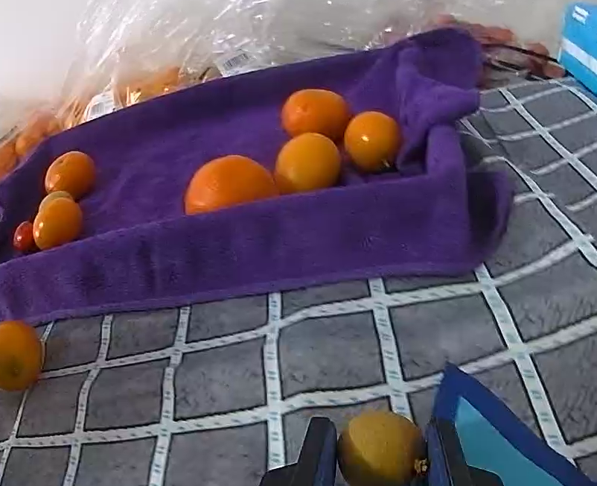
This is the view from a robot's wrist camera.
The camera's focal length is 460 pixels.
| the small yellow-green citrus near [380, 453] z distance from camera | 104 mm |
| the small yellow-green citrus near [380, 453] / the spot at pixel [169, 298] distance | 124 mm |
| measured depth of the spot at pixel [397, 35] | 355 mm |
| direct distance the spot at pixel [114, 139]–the spot at pixel [271, 92] | 140 mm |
| more remote of the spot at pixel [271, 92] and the spot at pixel [299, 362] | The spot at pixel [271, 92] |
| the spot at pixel [114, 139] distance to camera | 367 mm |
| camera-nearest of the spot at pixel [169, 298] and the spot at pixel [581, 474] | The spot at pixel [581, 474] |
